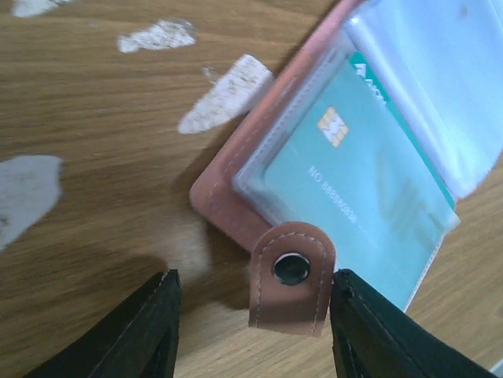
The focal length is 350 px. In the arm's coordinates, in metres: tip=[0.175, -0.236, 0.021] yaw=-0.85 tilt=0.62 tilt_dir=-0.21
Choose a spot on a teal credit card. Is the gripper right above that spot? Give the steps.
Teal credit card: at (348, 173)
Going straight down, the gripper lands at: (254, 293)
Offset right in the image ≈ 0.036 m
Offset up in the image ≈ 0.031 m
Image right, in the arm's axes = (cos(yaw), sin(yaw)) = (cos(-0.85), sin(-0.85)) = (0.660, -0.751)
Image up, in the arm's axes = (-sin(yaw), cos(yaw)) = (0.751, 0.660)
Move = offset right × image right + offset up × image up = 0.036 × (0.660, -0.751) + 0.031 × (0.751, 0.660) = (0.047, -0.007) m
Goal = tip + move = (0.175, -0.236) + (0.047, -0.007) = (0.222, -0.243) m
Length of the move = √(0.047² + (-0.007)²) = 0.048 m
Lined up (within 0.02 m)? 0.048 ≥ 0.02, so no
